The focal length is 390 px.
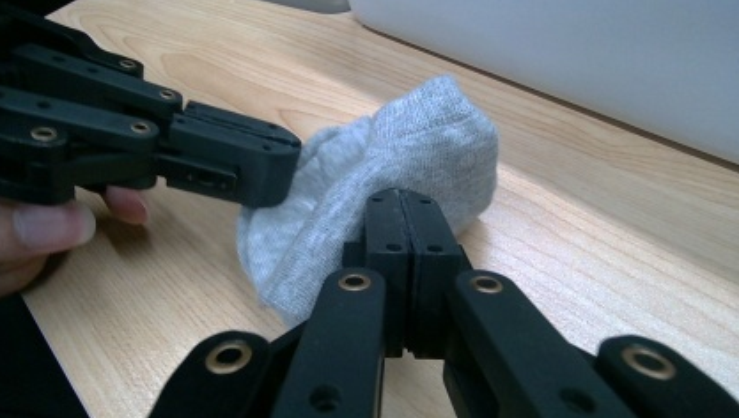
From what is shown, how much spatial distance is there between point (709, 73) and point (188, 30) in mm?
299

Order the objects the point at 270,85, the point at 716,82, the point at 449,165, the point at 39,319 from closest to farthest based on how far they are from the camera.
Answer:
the point at 449,165 < the point at 716,82 < the point at 39,319 < the point at 270,85

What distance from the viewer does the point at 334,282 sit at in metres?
0.069

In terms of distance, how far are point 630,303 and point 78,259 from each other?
21.1 centimetres

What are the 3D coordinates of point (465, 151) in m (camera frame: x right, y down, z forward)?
(0.023, -0.014, 0.093)

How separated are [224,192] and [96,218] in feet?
0.346

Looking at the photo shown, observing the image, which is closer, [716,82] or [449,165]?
[449,165]

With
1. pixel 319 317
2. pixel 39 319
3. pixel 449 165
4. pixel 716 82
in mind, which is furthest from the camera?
pixel 39 319

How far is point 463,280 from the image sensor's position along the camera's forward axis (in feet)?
0.236

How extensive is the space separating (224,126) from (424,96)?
0.193 ft

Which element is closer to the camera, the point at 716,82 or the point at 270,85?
the point at 716,82

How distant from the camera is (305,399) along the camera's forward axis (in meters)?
0.046

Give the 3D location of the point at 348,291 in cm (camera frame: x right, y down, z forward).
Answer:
(-0.4, 1.4, 6.6)

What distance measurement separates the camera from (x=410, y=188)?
9.5cm

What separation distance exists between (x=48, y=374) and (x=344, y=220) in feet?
0.435

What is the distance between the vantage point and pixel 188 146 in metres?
0.118

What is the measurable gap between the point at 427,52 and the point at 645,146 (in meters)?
0.115

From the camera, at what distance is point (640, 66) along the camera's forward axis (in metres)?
0.133

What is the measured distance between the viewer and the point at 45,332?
146 mm

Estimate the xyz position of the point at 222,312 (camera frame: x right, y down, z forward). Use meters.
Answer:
(-0.053, 0.037, 0.138)

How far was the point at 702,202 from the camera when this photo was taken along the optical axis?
131mm

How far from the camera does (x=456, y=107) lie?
8.8 cm

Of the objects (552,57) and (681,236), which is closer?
(681,236)
